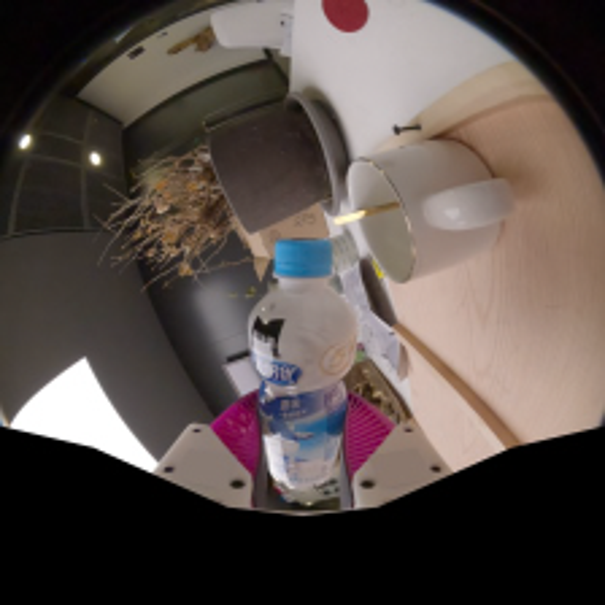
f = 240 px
Less than 300 cm from the camera: is that where the spot at 155,430 is?
Yes.
Camera distance of the white mug seen at 414,206? Use a full sentence.
From where the picture was taken, the white mug seen at 414,206 is about 9.5 cm away.
Range to the dark round pot seen at 271,158? Use a full sentence.
From where the picture was taken, the dark round pot seen at 271,158 is about 31.3 cm away.
How far away does the spot at 268,274 sit from the point where this was shot? Use a full sentence.
The depth at the spot at 268,274 is 249.3 cm.
Say whether the spot at 341,158 is located less than 19 cm from the camera that shot this.
No.
Q: distance between the spot at 160,371 and the white mug seen at 414,206? Use a full sentence.
The vector from the spot at 160,371 to the white mug seen at 414,206 has a length of 283.7 cm.
